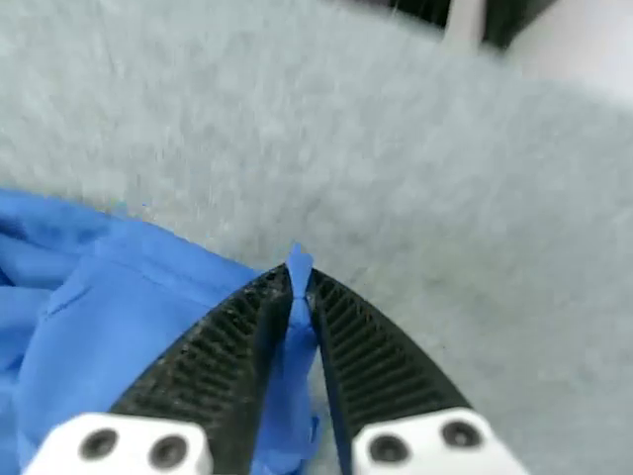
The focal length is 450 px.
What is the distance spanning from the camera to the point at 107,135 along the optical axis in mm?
271

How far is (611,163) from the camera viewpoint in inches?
13.16

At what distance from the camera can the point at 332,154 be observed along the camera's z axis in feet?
0.964

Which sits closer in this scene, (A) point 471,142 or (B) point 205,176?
(B) point 205,176

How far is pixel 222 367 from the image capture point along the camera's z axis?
96 millimetres

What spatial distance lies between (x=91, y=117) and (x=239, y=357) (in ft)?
0.753

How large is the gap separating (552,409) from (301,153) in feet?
0.755

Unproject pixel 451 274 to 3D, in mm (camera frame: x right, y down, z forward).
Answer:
(92, 29, 294)

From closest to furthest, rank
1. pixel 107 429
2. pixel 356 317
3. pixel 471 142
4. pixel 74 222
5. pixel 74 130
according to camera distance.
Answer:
pixel 107 429 < pixel 356 317 < pixel 74 222 < pixel 74 130 < pixel 471 142

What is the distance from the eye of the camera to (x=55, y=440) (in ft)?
0.245

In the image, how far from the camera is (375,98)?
307 mm

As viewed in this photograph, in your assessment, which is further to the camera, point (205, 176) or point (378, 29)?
point (378, 29)

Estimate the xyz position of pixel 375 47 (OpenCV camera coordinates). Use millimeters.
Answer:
(45, -128, 315)

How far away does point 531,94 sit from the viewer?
33.2 centimetres

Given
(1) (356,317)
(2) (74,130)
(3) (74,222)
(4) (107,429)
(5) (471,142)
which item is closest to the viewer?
(4) (107,429)

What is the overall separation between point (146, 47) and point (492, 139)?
0.240m

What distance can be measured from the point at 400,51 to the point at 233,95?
122 mm

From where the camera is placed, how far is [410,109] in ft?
1.019

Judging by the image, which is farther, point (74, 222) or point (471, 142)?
point (471, 142)

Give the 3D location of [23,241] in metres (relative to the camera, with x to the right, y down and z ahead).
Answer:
(-0.148, 0.006, 0.232)

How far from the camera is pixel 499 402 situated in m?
0.283

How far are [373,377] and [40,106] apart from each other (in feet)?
0.883

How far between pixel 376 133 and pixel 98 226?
0.592 ft
